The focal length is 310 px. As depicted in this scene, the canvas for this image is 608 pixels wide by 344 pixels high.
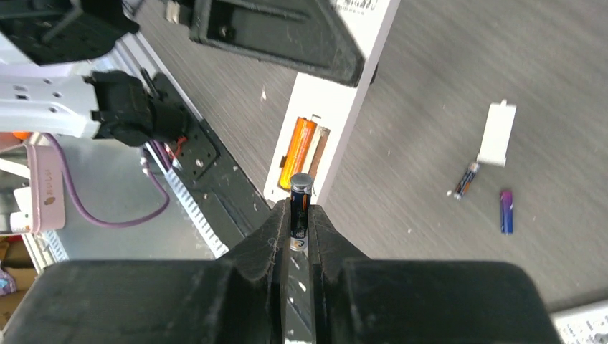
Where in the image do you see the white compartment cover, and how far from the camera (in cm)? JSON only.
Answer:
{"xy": [497, 132], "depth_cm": 32.3}

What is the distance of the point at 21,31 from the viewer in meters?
0.210

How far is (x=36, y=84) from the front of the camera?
1.099 ft

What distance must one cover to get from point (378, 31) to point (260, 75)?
0.329m

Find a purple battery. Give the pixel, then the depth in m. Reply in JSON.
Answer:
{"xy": [506, 211], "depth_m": 0.314}

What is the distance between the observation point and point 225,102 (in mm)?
478

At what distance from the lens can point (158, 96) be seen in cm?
52.4

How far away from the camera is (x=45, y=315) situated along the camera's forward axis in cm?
3.0

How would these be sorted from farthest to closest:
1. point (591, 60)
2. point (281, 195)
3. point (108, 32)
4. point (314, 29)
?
point (591, 60), point (108, 32), point (281, 195), point (314, 29)

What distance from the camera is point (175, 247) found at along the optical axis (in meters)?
0.523

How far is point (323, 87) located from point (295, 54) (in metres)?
0.022

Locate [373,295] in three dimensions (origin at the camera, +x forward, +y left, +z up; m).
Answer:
(0.032, -0.007, -0.013)

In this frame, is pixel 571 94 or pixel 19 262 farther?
pixel 19 262

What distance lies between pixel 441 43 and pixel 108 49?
329mm

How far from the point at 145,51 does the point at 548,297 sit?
68.1 cm

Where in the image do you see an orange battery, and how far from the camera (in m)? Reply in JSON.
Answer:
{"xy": [298, 142], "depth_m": 0.175}

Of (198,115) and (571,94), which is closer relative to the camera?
(571,94)

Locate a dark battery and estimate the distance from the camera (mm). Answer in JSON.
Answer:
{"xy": [301, 197], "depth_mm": 126}

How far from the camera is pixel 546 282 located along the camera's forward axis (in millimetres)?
306

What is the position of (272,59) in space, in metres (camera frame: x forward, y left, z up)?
(0.156, 0.017, 0.057)

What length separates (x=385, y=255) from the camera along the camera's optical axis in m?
0.375
